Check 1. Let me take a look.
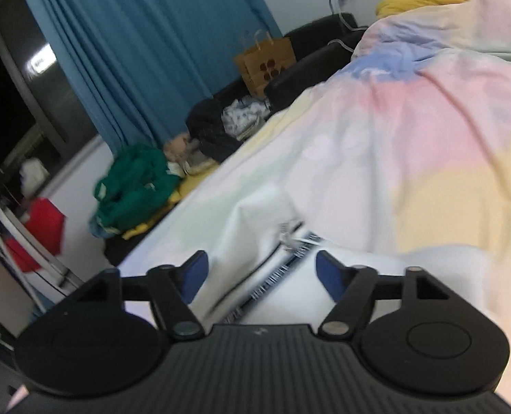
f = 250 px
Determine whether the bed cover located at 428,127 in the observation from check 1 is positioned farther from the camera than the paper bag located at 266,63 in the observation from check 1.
No.

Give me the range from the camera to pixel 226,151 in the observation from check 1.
Estimated at 928 millimeters.

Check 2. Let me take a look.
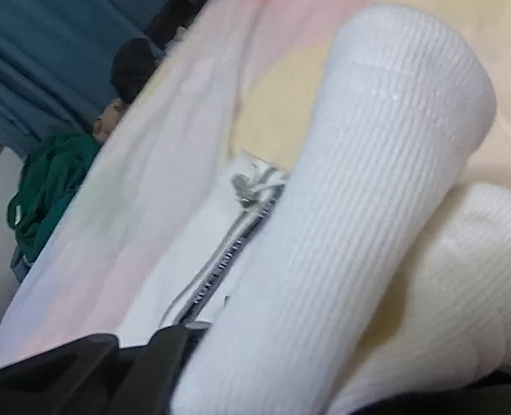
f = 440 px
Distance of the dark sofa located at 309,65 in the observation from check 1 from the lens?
Estimated at 782 millimeters.

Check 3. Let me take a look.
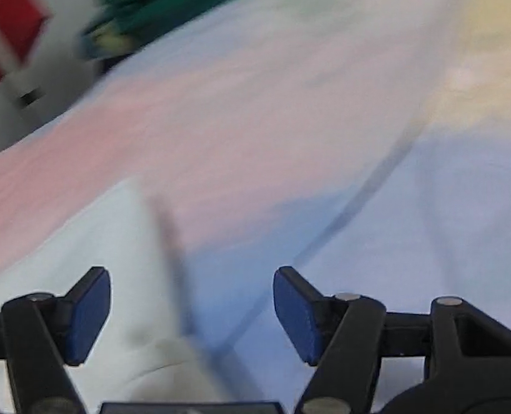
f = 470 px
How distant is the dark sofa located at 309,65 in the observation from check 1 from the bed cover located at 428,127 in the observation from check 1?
Looks like 662 millimeters.

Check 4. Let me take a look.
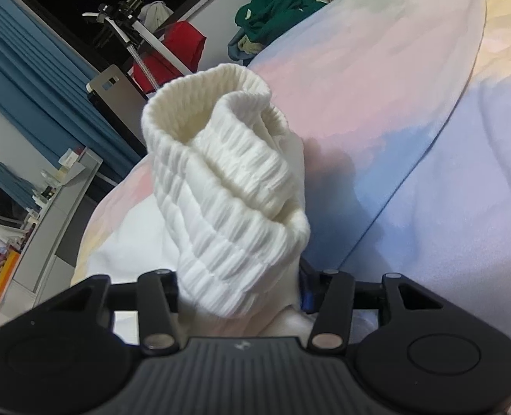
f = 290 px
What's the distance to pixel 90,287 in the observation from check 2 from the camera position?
Depth: 388 millimeters.

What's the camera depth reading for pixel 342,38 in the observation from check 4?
Around 360 millimeters.

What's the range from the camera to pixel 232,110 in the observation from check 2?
372 millimeters from the camera.

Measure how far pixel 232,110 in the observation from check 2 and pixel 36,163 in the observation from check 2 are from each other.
The distance is about 1145 millimeters.

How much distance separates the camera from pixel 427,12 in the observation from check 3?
Pixel 427,12 in the observation from check 3 sits about 417 millimeters away.

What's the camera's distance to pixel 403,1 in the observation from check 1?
Around 514 millimeters.

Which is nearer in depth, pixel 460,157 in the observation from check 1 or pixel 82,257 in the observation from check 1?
It looks like pixel 460,157 in the observation from check 1 is nearer.

